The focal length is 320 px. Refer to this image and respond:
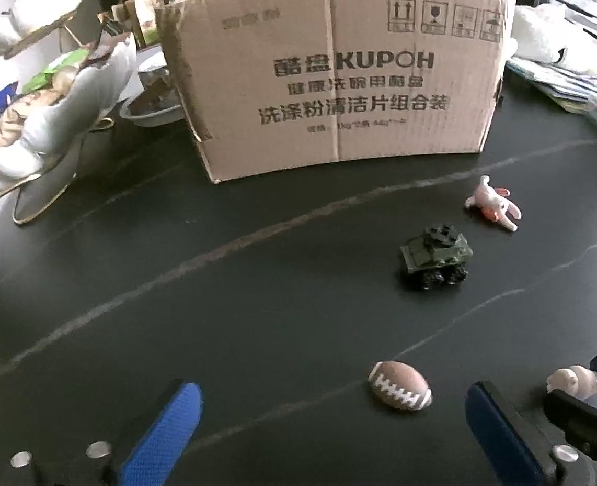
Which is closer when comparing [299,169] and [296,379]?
[296,379]

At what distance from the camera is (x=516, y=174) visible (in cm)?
22.6

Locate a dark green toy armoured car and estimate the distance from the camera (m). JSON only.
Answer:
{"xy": [434, 256], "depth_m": 0.156}

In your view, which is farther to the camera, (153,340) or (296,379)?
(153,340)

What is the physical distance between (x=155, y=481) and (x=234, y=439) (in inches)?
2.89

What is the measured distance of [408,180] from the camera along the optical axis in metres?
0.231

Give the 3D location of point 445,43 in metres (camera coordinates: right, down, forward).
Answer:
(0.091, -0.136, 0.168)

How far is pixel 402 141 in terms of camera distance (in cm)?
23.6

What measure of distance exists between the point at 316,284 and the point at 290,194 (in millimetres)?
82

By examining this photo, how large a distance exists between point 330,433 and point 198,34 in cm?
22.9

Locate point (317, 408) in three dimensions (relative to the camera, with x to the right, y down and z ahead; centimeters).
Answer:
(0.8, 7.8, 13.9)

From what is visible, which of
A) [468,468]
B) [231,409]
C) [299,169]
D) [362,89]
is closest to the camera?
[468,468]

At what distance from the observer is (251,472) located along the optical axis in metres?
0.123

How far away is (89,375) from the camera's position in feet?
0.546

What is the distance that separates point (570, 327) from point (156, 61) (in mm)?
564

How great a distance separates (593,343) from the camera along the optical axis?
0.414ft

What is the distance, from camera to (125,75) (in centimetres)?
30.5

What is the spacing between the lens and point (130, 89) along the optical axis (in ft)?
1.571
